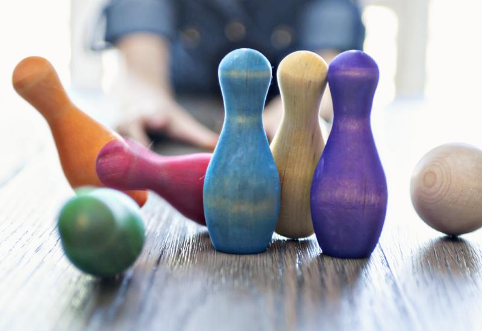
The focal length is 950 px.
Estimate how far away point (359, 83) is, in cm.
51.8
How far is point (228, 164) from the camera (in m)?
0.520
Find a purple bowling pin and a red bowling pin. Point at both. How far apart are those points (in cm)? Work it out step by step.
Purple bowling pin: at (350, 164), depth ~ 51.9 cm
Red bowling pin: at (156, 175), depth ~ 55.2 cm
Difference in the image plane ~ 10.9 cm
Depth difference = 55.2 - 51.9 = 3.3 cm
Straight-line distance = sqrt(difference in the image plane**2 + depth difference**2) = sqrt(10.9**2 + 3.3**2) = 11.4 cm
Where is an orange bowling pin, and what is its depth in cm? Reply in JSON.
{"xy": [65, 123], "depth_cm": 58.3}
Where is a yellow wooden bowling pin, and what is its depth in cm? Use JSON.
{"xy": [298, 139], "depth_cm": 55.0}
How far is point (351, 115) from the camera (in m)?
0.526
